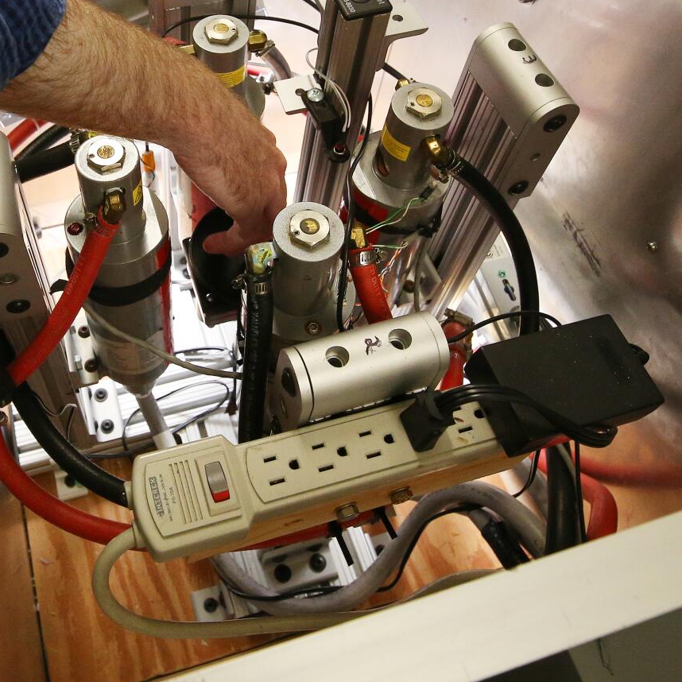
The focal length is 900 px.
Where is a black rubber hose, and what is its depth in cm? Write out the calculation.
Position in the image: (509, 238)
Edges: (463, 158), (540, 322)
Apparent span = √((540 - 463)² + (322 - 158)²) = 181 px
Real span ≈ 15.5 cm
Distance from the camera = focal length · real span / apparent span = 900 · 15.5 / 181 = 77.1 cm
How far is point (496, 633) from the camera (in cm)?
45.8
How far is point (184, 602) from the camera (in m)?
0.944
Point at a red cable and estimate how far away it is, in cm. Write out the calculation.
Position in the image: (65, 301)
Edges: (16, 384), (111, 223)
Apparent span = √((111 - 16)² + (384 - 223)²) = 187 px
Real span ≈ 14.5 cm
Distance from the camera = focal length · real span / apparent span = 900 · 14.5 / 187 = 69.8 cm
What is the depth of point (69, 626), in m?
0.929
